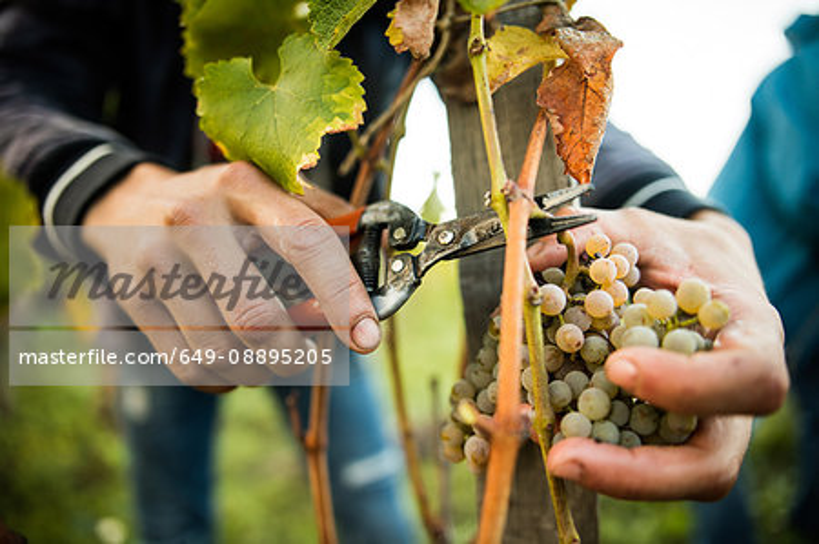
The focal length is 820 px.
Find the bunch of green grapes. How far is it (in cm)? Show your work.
Location: (586, 352)
Edges: (444, 443), (707, 286)
Size in the image = √((707 - 444)² + (443 - 286)²) = 306 px
Physical size ≈ 12.2 cm
Depth = focal length × physical size / size in the image = 820 × 12.2 / 306 = 32.7 cm
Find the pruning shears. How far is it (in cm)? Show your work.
Location: (434, 246)
Edges: (288, 308), (590, 188)
Size in the image = √((590 - 288)² + (308 - 188)²) = 325 px
Physical size ≈ 15.2 cm
Depth = focal length × physical size / size in the image = 820 × 15.2 / 325 = 38.4 cm
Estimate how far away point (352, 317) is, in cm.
35.6
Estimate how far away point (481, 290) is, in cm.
42.5
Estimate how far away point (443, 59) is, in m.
0.404
